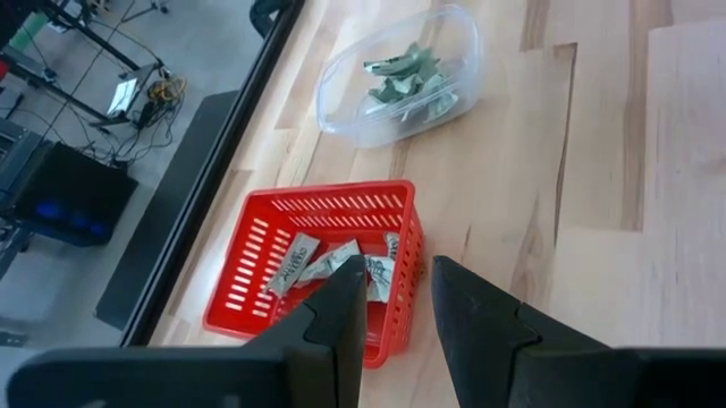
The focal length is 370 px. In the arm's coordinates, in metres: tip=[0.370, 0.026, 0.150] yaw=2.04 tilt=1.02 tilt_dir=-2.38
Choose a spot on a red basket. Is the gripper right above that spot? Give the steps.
Red basket: pixel (245, 282)
Going straight down, the gripper lands at: (488, 363)
Error right in the image: about -0.170 m
Error up in the image: about 0.071 m
Image right, in the arm's axes = (cos(yaw), sin(yaw)) = (cos(2.04), sin(2.04)) = (-0.452, 0.892)
Image up, in the arm's axes = (-sin(yaw), cos(yaw)) = (-0.892, -0.452)
Move = error right * image right + error up * image up = -0.170 * (-0.452, 0.892) + 0.071 * (-0.892, -0.452) = (0.014, -0.184) m
Goal = tip + move = (0.370, 0.026) + (0.014, -0.184) = (0.384, -0.158) m
Distance to move = sqrt(0.014^2 + (-0.184)^2) = 0.185 m
Lined up (within 0.02 m)? 0.185 >= 0.02, so no
